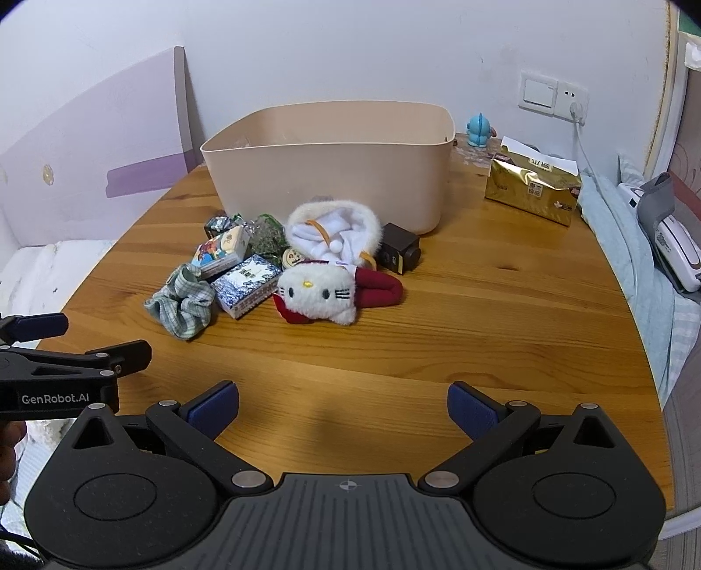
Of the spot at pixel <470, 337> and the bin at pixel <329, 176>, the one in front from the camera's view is the spot at pixel <470, 337>.
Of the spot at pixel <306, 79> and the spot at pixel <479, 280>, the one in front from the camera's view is the spot at pixel <479, 280>.
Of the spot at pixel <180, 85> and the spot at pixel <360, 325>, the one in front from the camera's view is the spot at pixel <360, 325>.
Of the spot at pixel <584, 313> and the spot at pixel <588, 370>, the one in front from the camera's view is the spot at pixel <588, 370>.
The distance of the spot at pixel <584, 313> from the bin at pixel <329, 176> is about 30 centimeters.
